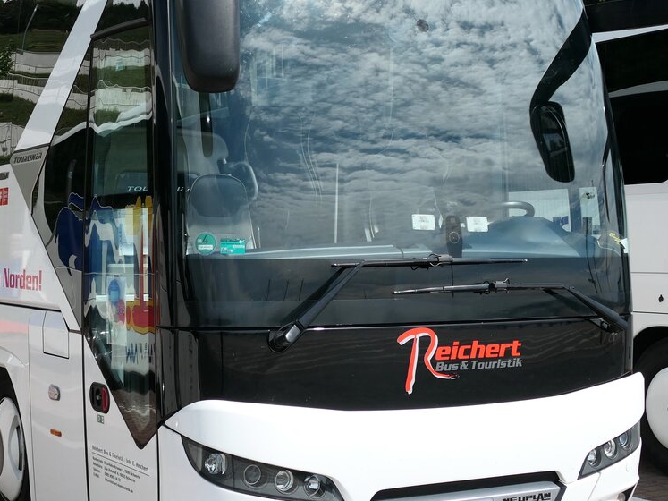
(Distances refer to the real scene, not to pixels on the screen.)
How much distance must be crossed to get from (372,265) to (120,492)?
1.56 meters

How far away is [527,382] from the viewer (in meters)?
5.19

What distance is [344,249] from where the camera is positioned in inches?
188

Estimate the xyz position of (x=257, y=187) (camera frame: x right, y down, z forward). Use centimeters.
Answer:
(-32, -26, 467)

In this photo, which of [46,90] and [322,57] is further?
[46,90]

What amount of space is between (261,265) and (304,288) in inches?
8.0

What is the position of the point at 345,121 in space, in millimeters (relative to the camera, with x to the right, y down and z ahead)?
(50, -561, 4911)

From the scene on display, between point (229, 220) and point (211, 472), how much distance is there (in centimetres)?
102

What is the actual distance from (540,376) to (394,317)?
847 millimetres

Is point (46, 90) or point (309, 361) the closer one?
point (309, 361)

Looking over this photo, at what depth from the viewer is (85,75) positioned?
5531 mm

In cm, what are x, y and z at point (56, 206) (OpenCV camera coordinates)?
(-143, -23, 575)

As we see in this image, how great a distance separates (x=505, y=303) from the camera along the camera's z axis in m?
5.10

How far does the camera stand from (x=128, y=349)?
4.98 m

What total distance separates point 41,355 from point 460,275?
2349mm

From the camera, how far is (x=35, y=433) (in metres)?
6.08

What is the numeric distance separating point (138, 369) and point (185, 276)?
1.86 ft

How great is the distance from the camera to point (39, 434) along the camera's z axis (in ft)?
19.7

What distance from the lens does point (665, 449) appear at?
8.72 meters

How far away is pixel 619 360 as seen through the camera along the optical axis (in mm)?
5575

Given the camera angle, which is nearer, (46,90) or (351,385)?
(351,385)
